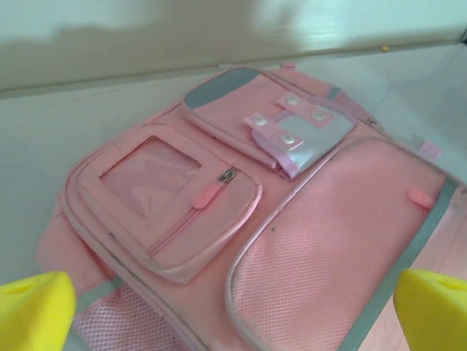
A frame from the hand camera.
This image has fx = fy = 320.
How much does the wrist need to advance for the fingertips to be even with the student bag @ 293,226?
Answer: 0.128 m
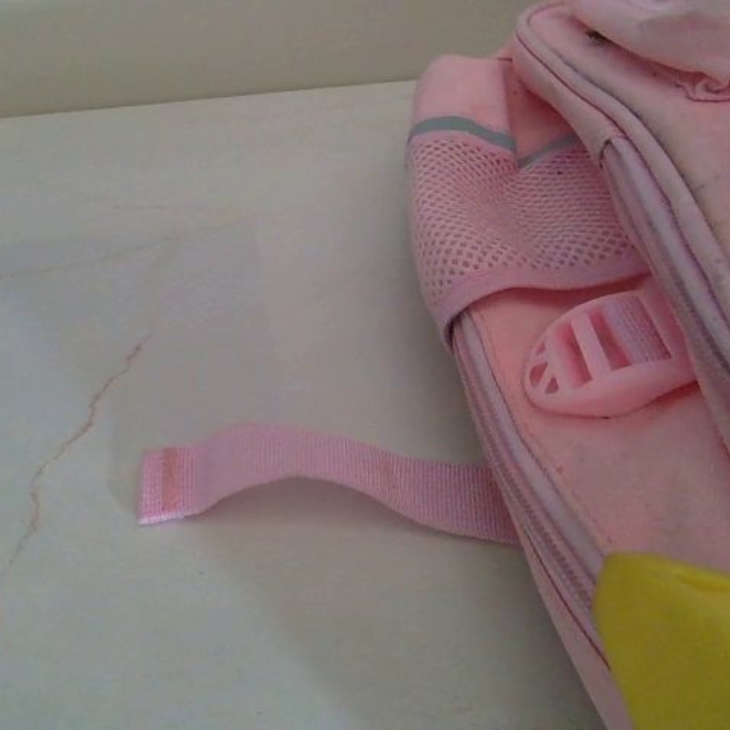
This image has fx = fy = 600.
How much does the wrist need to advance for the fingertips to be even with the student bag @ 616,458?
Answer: 0.043 m
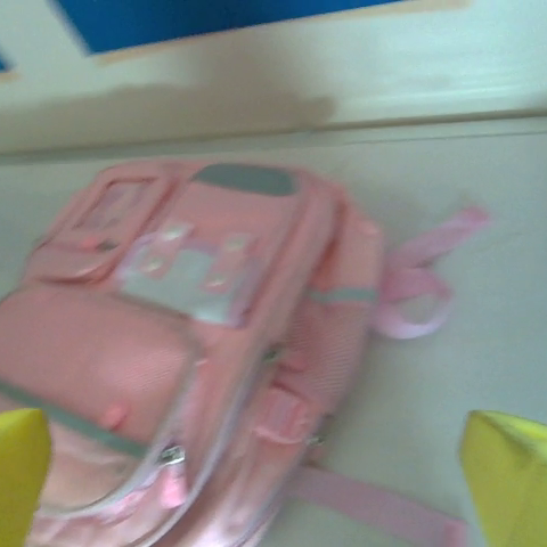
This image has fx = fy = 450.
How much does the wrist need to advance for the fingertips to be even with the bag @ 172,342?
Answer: 0.195 m
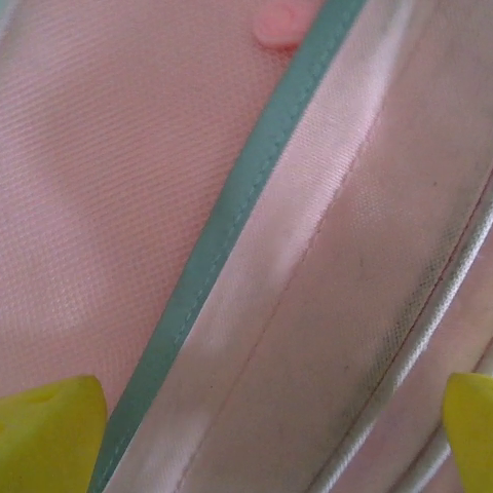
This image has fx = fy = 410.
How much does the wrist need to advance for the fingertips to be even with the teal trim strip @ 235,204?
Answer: 0.032 m
